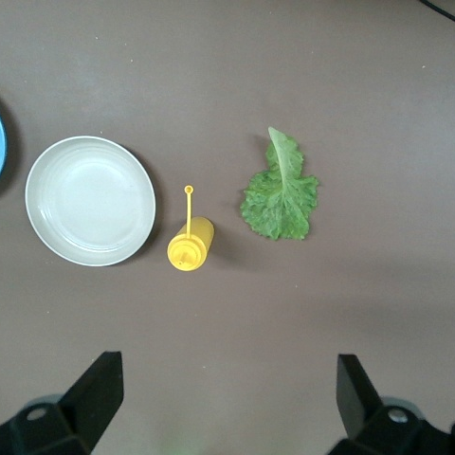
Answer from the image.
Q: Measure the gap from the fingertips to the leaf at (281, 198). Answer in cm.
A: Approximately 41 cm.
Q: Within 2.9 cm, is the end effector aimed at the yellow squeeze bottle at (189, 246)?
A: no
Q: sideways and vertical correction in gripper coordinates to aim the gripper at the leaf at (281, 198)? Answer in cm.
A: Move the gripper 5 cm right and 6 cm up.
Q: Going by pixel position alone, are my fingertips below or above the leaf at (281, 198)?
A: In the shot, the fingertips are below the leaf at (281, 198).
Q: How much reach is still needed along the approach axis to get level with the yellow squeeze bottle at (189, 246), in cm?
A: Something like 28 cm.
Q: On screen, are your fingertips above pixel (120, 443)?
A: Yes.
